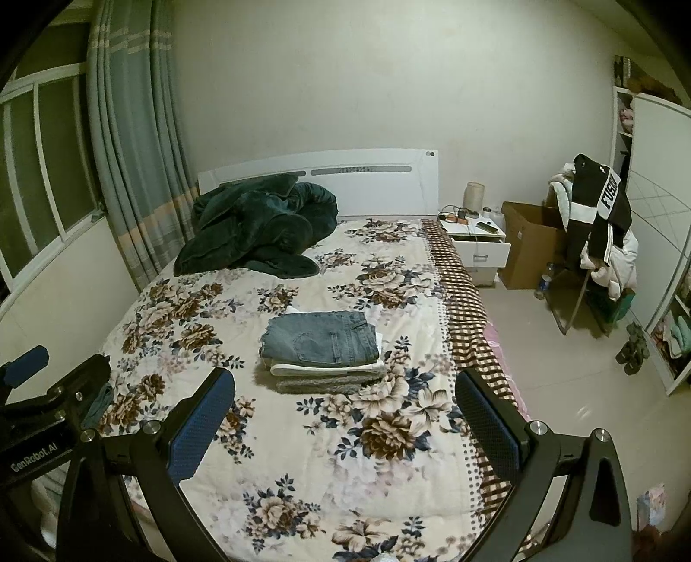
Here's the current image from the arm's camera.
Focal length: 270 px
1. The point at (533,279) vs the point at (143,335), which is nearer the lens?
The point at (143,335).
2. Compute the depth of the point at (445,377) in camera coordinates.
0.78m.
3. Of the point at (461,493) and the point at (214,229), which sits deeper in the scene?
The point at (214,229).
4. Identify whichever of the point at (409,271) and the point at (278,128) lies farther from the camera.
The point at (278,128).
